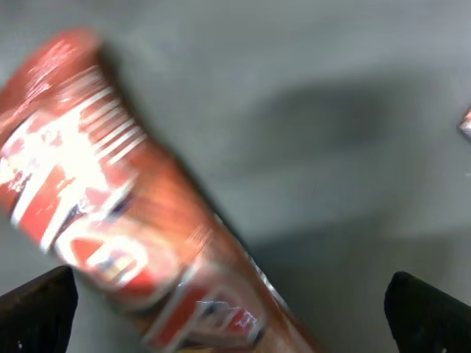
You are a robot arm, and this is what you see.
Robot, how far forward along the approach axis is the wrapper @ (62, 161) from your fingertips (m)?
0.007 meters or so.
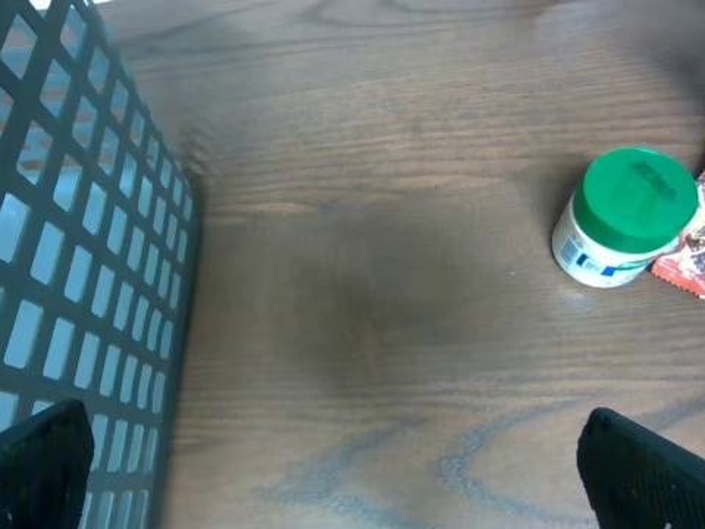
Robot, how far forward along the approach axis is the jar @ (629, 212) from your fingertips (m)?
0.201 meters or so.
